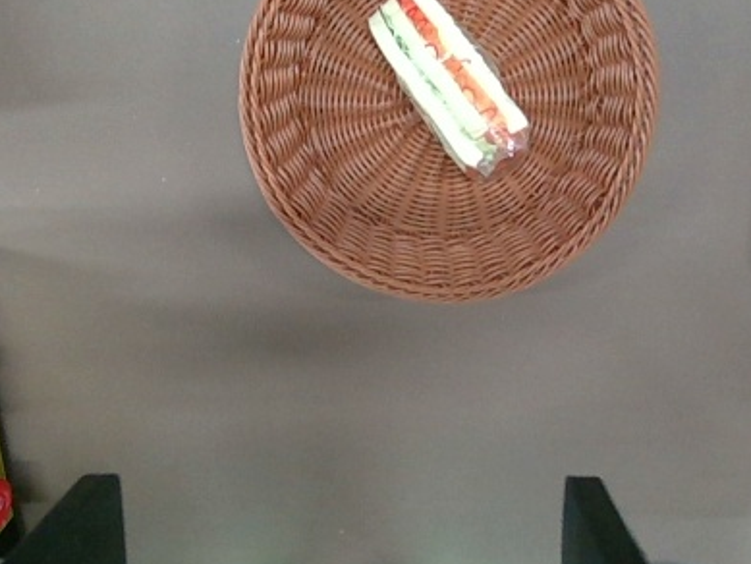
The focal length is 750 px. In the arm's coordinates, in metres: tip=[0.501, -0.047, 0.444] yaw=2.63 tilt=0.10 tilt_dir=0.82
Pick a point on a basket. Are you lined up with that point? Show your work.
Basket: at (323, 161)
Going straight down, the gripper lands at: (398, 170)
Error right in the image ~ -0.059 m
Error up in the image ~ 0.008 m
Image right, in the arm's axes = (cos(yaw), sin(yaw)) = (cos(2.63), sin(2.63)) = (-0.872, 0.490)
Image up, in the arm's axes = (-sin(yaw), cos(yaw)) = (-0.490, -0.872)
Move = error right * image right + error up * image up = -0.059 * (-0.872, 0.490) + 0.008 * (-0.490, -0.872) = (0.048, -0.036) m
New position = tip + move = (0.501, -0.047) + (0.048, -0.036) = (0.549, -0.083) m
Length of the move = sqrt(0.048**2 + (-0.036)**2) = 0.060 m
Lined up (within 0.02 m)? 0.060 >= 0.02, so no
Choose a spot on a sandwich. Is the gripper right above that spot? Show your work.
Sandwich: at (446, 78)
Going straight down, the gripper lands at: (398, 170)
Error right in the image ~ 0.034 m
Error up in the image ~ 0.073 m
Image right, in the arm's axes = (cos(yaw), sin(yaw)) = (cos(2.63), sin(2.63)) = (-0.872, 0.490)
Image up, in the arm's axes = (-sin(yaw), cos(yaw)) = (-0.490, -0.872)
Move = error right * image right + error up * image up = 0.034 * (-0.872, 0.490) + 0.073 * (-0.490, -0.872) = (-0.065, -0.047) m
New position = tip + move = (0.501, -0.047) + (-0.065, -0.047) = (0.436, -0.094) m
Length of the move = sqrt((-0.065)**2 + (-0.047)**2) = 0.080 m
Lined up (within 0.02 m)? 0.080 >= 0.02, so no
